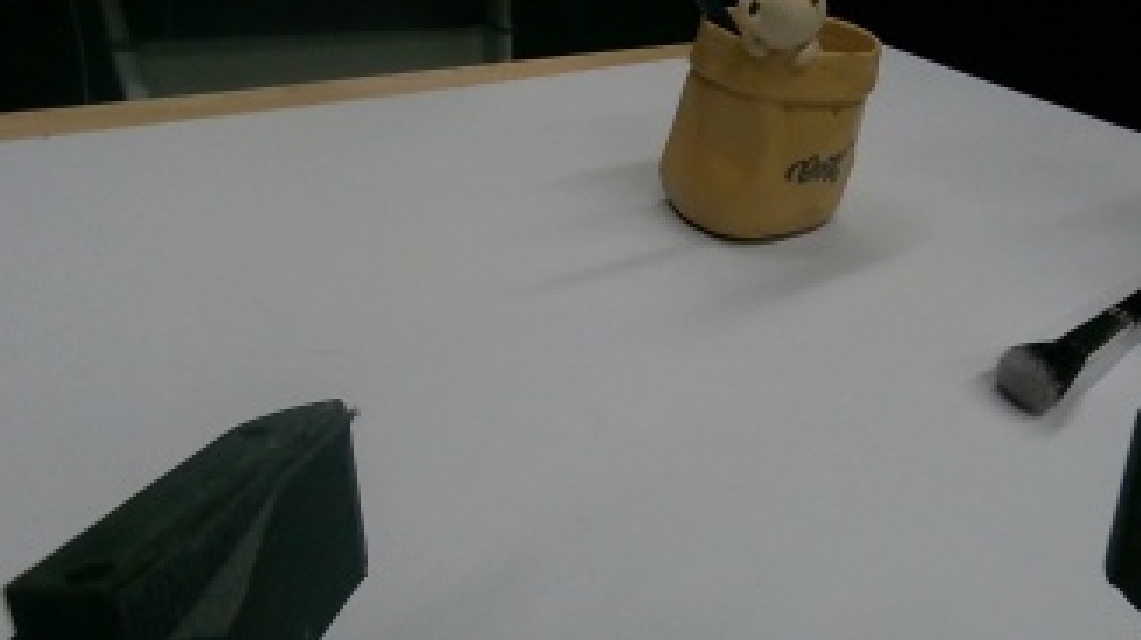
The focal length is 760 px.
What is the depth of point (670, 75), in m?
0.522
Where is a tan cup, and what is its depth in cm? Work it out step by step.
Position in the image: (757, 152)
Endpoints: (736, 236), (786, 53)
Apparent span = sqrt((786 - 736)**2 + (236 - 53)**2) = 190 px
True span ~ 7.2 cm
Depth = focal length * true span / apparent span = 760 * 7.2 / 190 = 28.8 cm
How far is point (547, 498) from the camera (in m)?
0.197
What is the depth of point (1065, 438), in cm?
24.3
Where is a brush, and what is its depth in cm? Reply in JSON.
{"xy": [1041, 365], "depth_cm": 24.4}
